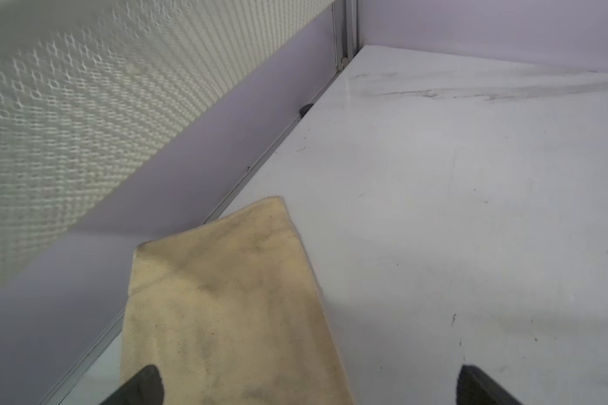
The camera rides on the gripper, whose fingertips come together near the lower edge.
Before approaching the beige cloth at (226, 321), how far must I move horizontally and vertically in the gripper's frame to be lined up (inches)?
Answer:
2.3 inches to the left / 2.4 inches down
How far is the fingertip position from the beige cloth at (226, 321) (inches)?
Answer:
roughly 4.8 inches
